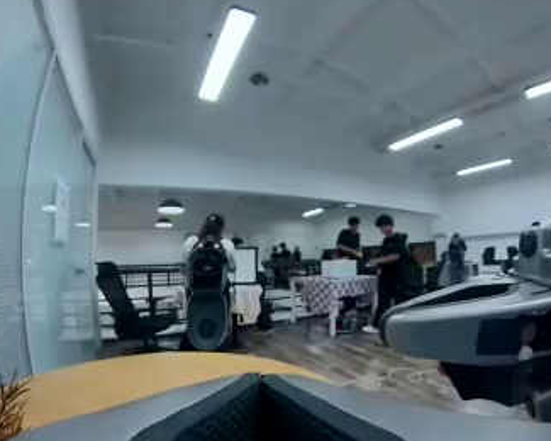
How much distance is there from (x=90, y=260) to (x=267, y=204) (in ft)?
11.316

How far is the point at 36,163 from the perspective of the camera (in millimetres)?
1100

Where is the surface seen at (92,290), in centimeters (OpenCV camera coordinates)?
(-209.0, 77.4, 243.0)

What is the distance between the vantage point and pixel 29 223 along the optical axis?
1.028 m

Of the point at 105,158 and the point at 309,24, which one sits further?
the point at 105,158

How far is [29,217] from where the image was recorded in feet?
3.383

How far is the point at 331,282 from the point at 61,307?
294.6 centimetres

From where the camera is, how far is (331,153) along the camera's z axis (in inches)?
189.46

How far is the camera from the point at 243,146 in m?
3.981

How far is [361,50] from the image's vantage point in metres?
2.866

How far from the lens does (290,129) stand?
4434mm

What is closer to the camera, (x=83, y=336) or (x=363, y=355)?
(x=83, y=336)

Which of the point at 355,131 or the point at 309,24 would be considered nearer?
the point at 309,24

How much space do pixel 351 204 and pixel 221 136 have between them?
2.755 meters

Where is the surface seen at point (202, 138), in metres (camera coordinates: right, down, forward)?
(-1.066, -1.242, 3.665)

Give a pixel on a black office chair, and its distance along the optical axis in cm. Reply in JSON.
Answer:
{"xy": [131, 309], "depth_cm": 218.2}

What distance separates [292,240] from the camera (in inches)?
212.25

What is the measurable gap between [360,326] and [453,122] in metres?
3.133
